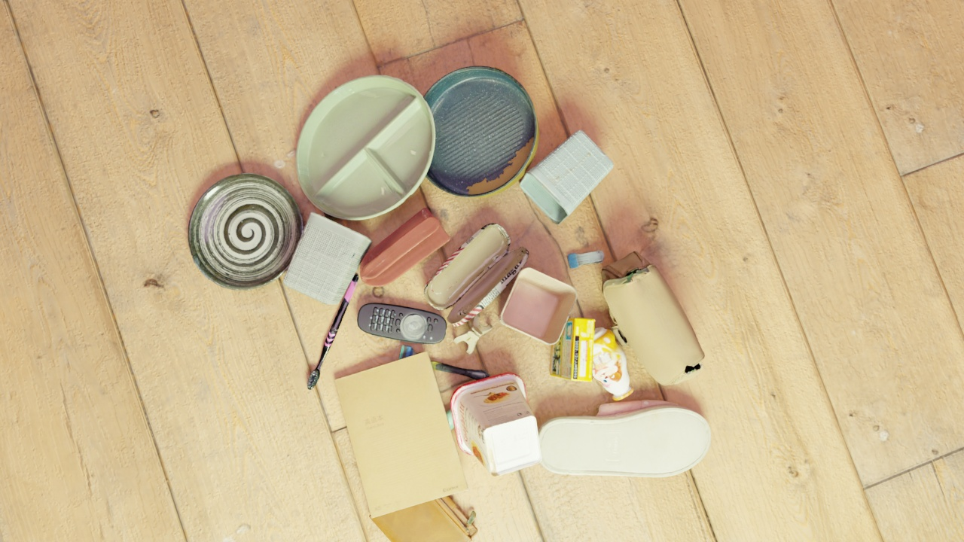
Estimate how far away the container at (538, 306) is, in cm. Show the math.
Edge pixels: (509, 292), (567, 319)
Real size across the view ≈ 9.6 cm
Size in the image = √((567 - 509)² + (319 - 292)²) = 64 px
Focal length ≈ 690 px
Distance from the camera = focal length · real size / size in the image = 690 · 9.6 / 64 = 103.5 cm
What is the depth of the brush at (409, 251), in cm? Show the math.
Edge pixels: (362, 281), (439, 221)
Real size across the view ≈ 14.8 cm
Size in the image = √((439 - 362)² + (281 - 221)²) = 98 px
Distance from the camera = focal length · real size / size in the image = 690 · 14.8 / 98 = 104.2 cm
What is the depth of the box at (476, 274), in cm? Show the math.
Edge pixels: (433, 308), (508, 233)
Real size across the view ≈ 15.8 cm
Size in the image = √((508 - 433)² + (308 - 233)²) = 106 px
Distance from the camera = focal length · real size / size in the image = 690 · 15.8 / 106 = 102.8 cm
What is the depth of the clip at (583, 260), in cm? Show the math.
Edge pixels: (567, 261), (604, 255)
Real size across the view ≈ 5.9 cm
Size in the image = √((604 - 567)² + (261 - 255)²) = 37 px
Distance from the camera = focal length · real size / size in the image = 690 · 5.9 / 37 = 110.0 cm
